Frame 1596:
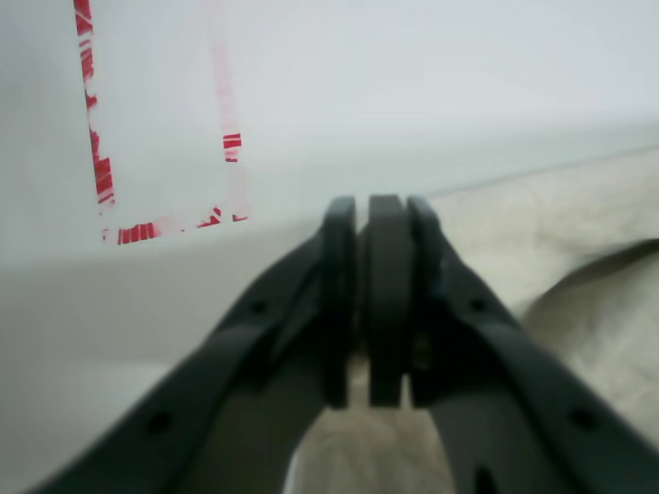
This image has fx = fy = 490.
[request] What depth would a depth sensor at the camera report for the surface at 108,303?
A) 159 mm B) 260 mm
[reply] B
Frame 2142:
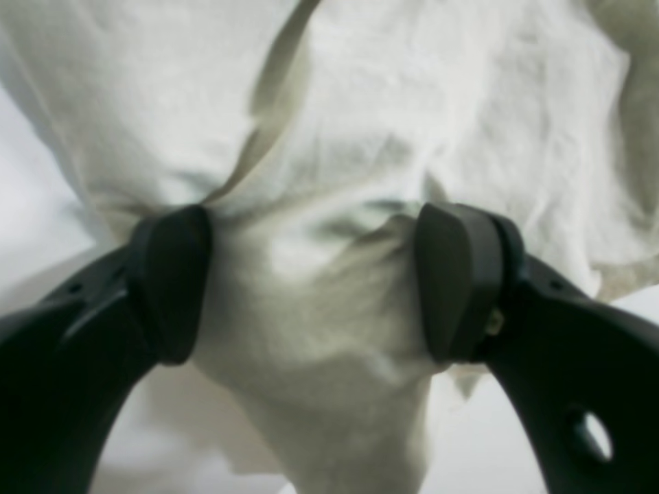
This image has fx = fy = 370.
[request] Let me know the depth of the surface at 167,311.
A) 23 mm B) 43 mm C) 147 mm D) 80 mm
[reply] D
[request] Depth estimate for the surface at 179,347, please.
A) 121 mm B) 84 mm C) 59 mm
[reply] B
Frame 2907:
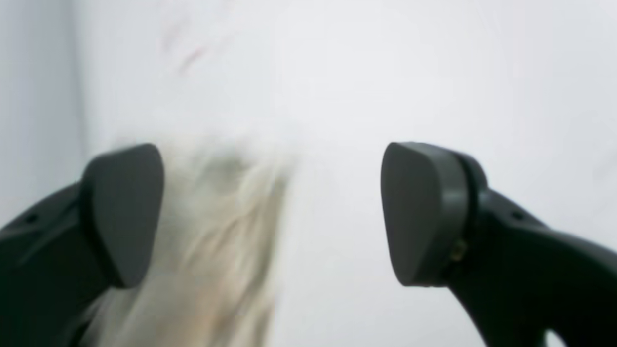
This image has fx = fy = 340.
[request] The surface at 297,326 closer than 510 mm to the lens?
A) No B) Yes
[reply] B
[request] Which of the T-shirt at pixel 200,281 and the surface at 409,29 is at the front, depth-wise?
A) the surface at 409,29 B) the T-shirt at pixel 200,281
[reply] A
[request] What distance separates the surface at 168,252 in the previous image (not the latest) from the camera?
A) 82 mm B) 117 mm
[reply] A
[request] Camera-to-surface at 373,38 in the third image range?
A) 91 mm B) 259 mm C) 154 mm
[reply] B
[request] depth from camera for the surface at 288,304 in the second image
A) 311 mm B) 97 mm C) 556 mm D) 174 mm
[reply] B
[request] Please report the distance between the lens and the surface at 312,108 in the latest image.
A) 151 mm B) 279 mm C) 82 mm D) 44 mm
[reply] B
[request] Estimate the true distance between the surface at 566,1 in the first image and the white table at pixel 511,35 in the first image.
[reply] 27 mm
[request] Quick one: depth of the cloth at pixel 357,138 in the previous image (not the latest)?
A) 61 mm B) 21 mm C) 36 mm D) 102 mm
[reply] D
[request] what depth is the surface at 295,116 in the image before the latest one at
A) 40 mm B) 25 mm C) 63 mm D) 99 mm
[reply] D
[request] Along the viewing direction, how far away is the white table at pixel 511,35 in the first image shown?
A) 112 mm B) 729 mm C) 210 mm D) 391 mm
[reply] C
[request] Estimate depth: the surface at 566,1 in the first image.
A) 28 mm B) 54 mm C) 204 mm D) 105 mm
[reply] C
